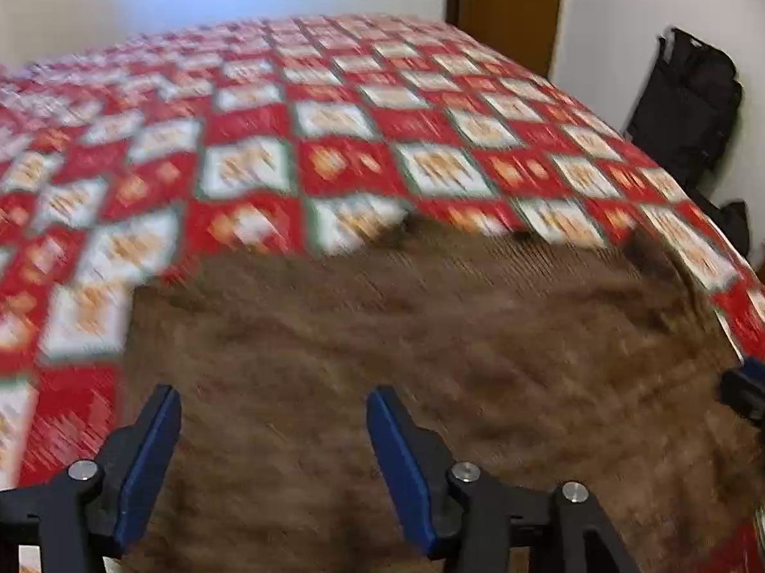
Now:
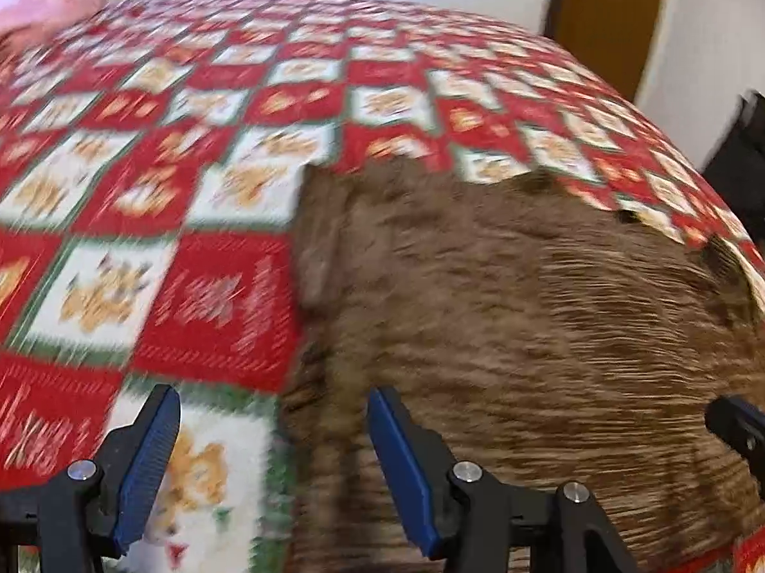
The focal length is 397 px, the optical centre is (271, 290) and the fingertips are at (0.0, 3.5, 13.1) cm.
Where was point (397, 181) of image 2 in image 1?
[212, 292]
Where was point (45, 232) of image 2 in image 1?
out of view
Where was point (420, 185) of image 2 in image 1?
[240, 289]
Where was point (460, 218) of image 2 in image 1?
[287, 318]
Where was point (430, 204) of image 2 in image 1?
[250, 310]
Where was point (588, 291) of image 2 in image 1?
[453, 369]
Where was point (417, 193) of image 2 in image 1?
[235, 300]
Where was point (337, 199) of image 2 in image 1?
[152, 324]
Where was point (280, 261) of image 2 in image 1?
[113, 397]
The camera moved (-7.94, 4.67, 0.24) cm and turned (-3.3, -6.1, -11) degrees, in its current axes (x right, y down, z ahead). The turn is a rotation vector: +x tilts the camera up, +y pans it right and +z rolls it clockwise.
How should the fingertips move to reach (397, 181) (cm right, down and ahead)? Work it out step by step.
Match in image 1: (212, 292)
Lens distortion: small
Without the rotation = (212, 292) rotated by (3.3, 6.1, 11) degrees = (257, 262)
Disparity in x = 257 - 397 = -140 px
Pixels from centre = 257 - 271 = -14 px
Depth = (focal length * move right - pixels from centre * move ahead) / disparity = (397 * (-7.94) - (-14) * 0.24) / (-140) = (-3152.18 - (-3.36)) / (-140) = -3148.82 / (-140) = 22.5 cm
Right of the camera ≈ 7.6 cm
Down from the camera ≈ -6.6 cm
Offset = (right, down, depth) - fingertips = (7.6, -6.6, 22.5) - (0.0, 3.5, 13.1) = (7.6, -10.1, 9.4) cm
Would the fingertips close on that exact spot? no
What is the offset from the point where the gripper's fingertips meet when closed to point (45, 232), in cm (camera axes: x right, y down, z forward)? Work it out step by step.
Match in image 1: out of view, so can't triangulate
Depth ≈ 24.7 cm
Right of the camera ≈ -16.0 cm
Down from the camera ≈ -4.1 cm
Offset = (right, down, depth) - fingertips = (-16.0, -4.1, 24.7) - (0.0, 3.5, 13.1) = (-16.0, -7.6, 11.6) cm
Would the fingertips close on that exact spot? no
